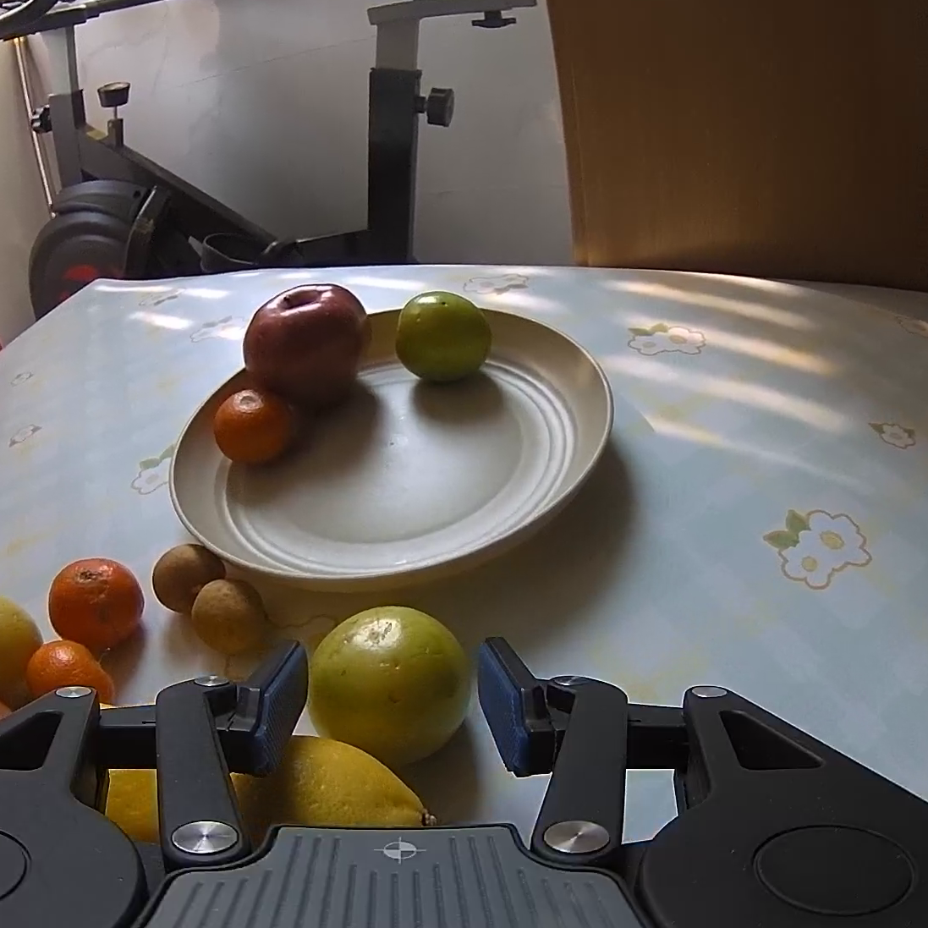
[INFO] farther from lens, the wooden panel at (744, 83) or the exercise bike at (393, 167): the exercise bike
[INFO] far object the cream plate at (507, 497) vs the lemon at (329, 785): the cream plate
[INFO] estimated 3D distance, the cream plate at (507, 497) to the exercise bike at (393, 167): 668 mm
[INFO] the yellow-green citrus at (390, 683) depth from viewpoint: 162 mm
